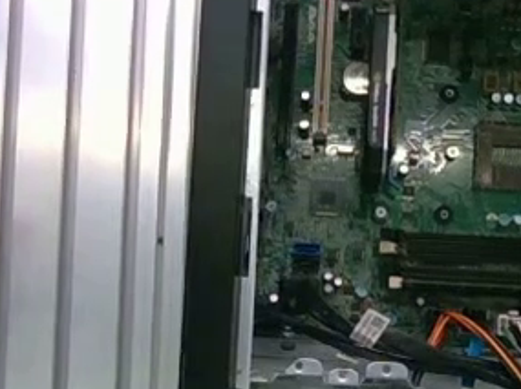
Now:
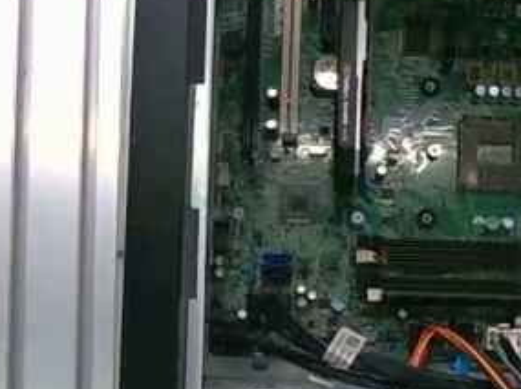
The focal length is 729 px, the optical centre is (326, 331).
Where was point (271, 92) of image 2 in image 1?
[304, 95]
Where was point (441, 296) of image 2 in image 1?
[457, 285]
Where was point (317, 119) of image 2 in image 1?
[345, 120]
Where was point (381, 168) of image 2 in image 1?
[403, 167]
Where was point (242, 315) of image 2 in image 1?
[273, 299]
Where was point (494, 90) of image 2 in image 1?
[509, 97]
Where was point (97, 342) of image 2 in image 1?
[138, 321]
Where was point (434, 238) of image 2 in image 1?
[450, 232]
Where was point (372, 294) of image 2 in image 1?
[393, 282]
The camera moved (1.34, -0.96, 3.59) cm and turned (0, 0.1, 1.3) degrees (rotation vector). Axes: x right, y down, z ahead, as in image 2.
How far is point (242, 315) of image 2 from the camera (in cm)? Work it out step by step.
Match in image 1: (273, 299)
Lens distortion: small
Corrected for the turn = (273, 299) rotated by (0, -0.1, -1.3) degrees = (271, 300)
Shift in x = 271 - 242 = 29 px
Pixels from centre = 271 - 326 = -55 px
Depth = (focal length * move right - pixels from centre * move ahead) / shift = (729 * 1.34 - (-55) * 3.59) / 29 = (976.86 - (-197.45)) / 29 = 1174.31 / 29 = 40.5 cm
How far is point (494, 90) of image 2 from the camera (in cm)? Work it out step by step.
Match in image 1: (509, 97)
Lens distortion: small
Corrected for the turn = (509, 97) rotated by (0, -0.1, -1.3) degrees = (502, 93)
Shift in x = 502 - 494 = 8 px, too small to triangulate
Estimated depth ~ 40.1 cm
